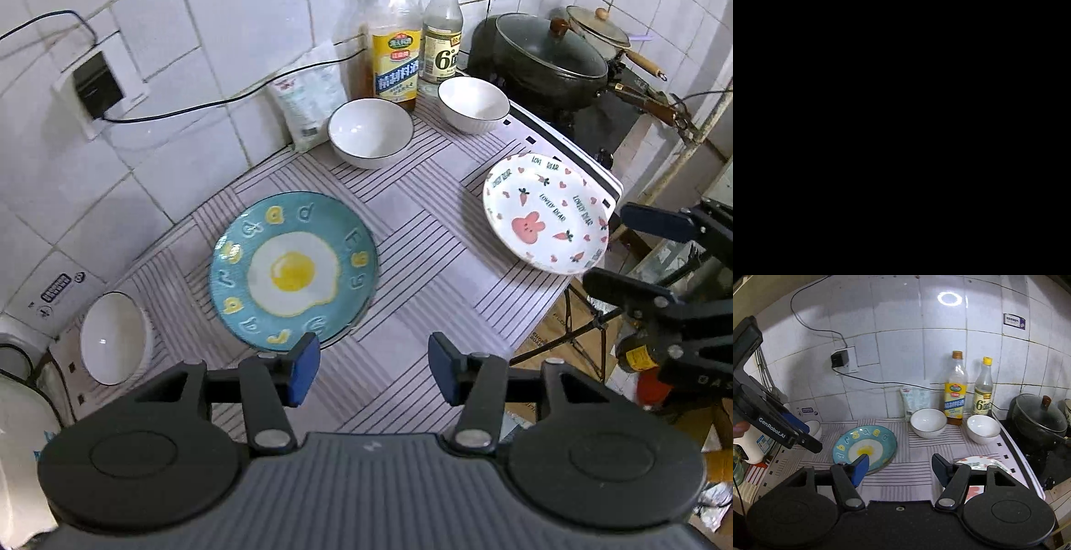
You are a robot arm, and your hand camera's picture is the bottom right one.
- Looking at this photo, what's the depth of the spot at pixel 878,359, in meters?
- Roughly 0.486 m from the viewpoint.
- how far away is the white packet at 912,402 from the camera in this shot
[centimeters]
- Depth: 53.0 cm.
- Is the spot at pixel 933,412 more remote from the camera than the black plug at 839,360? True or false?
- True
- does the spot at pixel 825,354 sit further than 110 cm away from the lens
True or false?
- False
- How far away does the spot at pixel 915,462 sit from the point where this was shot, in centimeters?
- Roughly 42.2 cm.
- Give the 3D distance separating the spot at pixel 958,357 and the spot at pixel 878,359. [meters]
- About 0.259 m.
